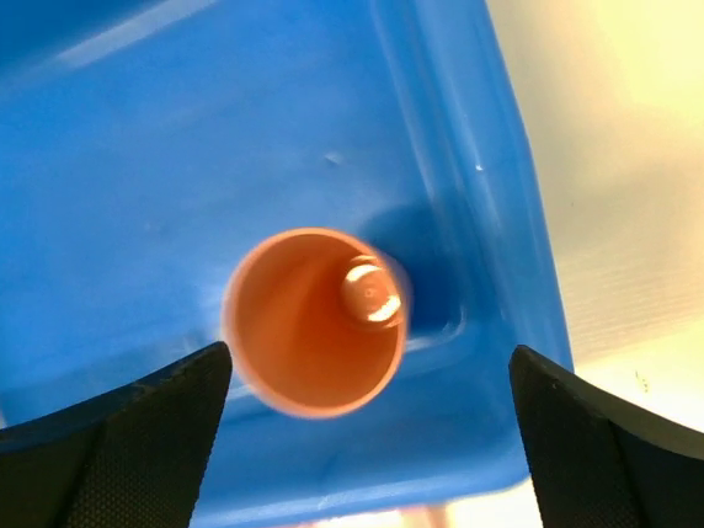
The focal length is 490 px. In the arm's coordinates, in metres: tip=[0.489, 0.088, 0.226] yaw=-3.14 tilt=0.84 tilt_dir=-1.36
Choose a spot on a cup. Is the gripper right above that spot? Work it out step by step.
Cup: pixel (315, 320)
Going straight down, the gripper lands at: (413, 324)
Error right in the image ≈ -0.074 m
Error up in the image ≈ -0.008 m
Image right, in the arm's axes = (cos(yaw), sin(yaw)) = (cos(-3.14), sin(-3.14)) = (-1.000, -0.002)
Image up, in the arm's axes = (-sin(yaw), cos(yaw)) = (0.002, -1.000)
Move = error right × image right + error up × image up = -0.074 × (-1.000, -0.002) + (-0.008) × (0.002, -1.000) = (0.074, 0.008) m
New position = tip + move = (0.489, 0.088) + (0.074, 0.008) = (0.563, 0.096) m
Distance to move = √(0.074² + 0.008²) = 0.074 m
Lined up (within 0.02 m)? 0.074 ≥ 0.02, so no
